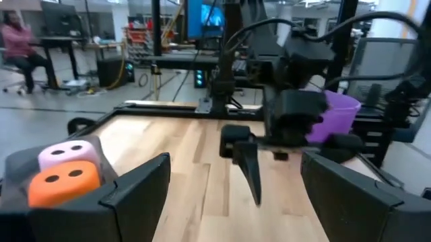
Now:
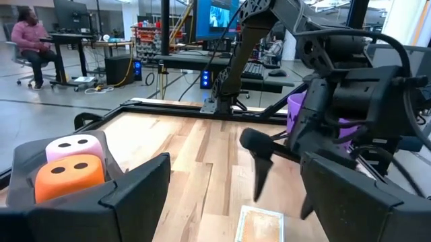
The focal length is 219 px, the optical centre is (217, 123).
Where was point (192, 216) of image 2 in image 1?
[191, 218]
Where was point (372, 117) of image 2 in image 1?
moved
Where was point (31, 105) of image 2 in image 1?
[22, 112]
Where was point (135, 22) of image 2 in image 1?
[125, 23]
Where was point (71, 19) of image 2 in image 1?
[59, 22]
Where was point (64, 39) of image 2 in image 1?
[54, 42]
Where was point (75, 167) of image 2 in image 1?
[69, 174]
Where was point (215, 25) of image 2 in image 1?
[207, 23]
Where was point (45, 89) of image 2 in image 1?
[36, 94]
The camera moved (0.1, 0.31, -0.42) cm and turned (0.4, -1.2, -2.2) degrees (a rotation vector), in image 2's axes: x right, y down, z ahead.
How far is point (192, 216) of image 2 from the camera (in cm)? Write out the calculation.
Match in image 1: (191, 218)
Lens distortion: small
Without the rotation = (191, 218) rotated by (-0.4, 1.2, 2.2) degrees = (192, 219)
Shift in y = 219 - 216 = 3 px, too small to triangulate
Estimated depth ≈ 35.5 cm
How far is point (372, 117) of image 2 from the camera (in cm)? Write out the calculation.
Match in image 1: it moved, so can't triangulate
Estimated depth ≈ 23.2 cm
